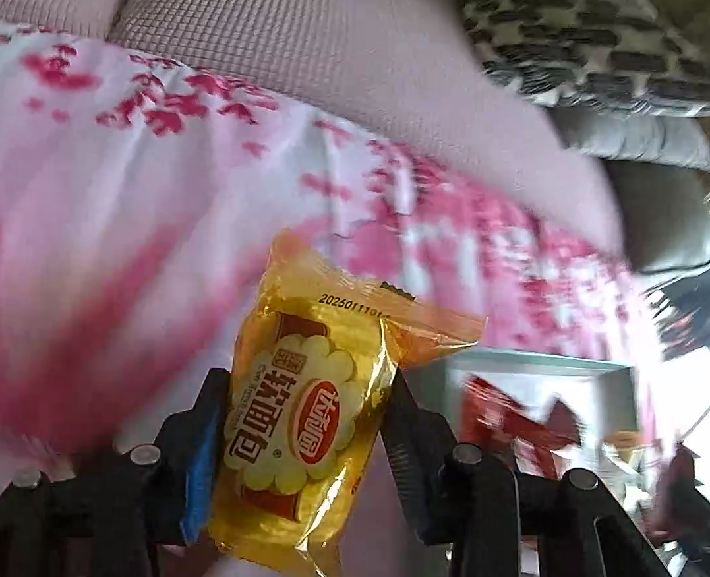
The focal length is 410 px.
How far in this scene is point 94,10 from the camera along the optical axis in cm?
20.9

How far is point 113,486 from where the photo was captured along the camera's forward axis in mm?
62

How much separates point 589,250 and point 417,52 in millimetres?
298

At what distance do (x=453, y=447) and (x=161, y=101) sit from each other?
7.97 inches

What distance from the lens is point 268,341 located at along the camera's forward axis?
10.6 centimetres

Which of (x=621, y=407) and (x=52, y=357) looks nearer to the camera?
(x=52, y=357)

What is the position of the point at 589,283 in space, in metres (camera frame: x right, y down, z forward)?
(0.259, -0.003, 0.393)

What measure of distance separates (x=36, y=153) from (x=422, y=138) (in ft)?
0.888

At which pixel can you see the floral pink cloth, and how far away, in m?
(72, 251), 0.128 m

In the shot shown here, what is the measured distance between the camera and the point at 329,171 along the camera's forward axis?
22.7 centimetres

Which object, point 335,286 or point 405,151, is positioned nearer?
point 335,286

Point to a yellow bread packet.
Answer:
[302, 415]

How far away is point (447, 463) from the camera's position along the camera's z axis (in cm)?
8.2

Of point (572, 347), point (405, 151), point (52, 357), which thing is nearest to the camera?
point (52, 357)

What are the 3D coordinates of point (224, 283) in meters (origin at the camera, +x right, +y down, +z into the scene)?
(-0.055, -0.002, 0.165)

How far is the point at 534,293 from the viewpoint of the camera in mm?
311

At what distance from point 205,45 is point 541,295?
32.3cm

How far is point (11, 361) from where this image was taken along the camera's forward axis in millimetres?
101

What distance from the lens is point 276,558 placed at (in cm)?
9.2
